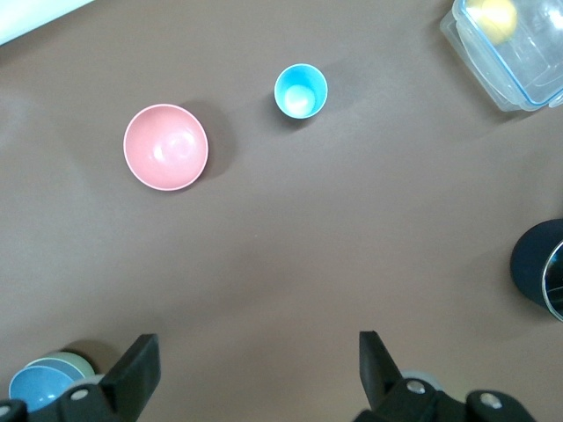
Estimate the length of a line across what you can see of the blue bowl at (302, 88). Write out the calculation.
Actual span ≈ 9.1 cm
Opposite edges: (301, 63), (301, 118)
Apparent span = 118 - 63 = 55 px
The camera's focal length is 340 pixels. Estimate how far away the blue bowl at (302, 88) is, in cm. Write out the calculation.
Depth = focal length × actual span / apparent span = 340 × 9.1 / 55 = 56.3 cm
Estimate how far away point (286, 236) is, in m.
0.607
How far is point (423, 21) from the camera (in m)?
0.546
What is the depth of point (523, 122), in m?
0.565
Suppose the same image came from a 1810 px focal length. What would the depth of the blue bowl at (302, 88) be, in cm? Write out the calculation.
Depth = focal length × actual span / apparent span = 1810 × 9.1 / 55 = 299.5 cm
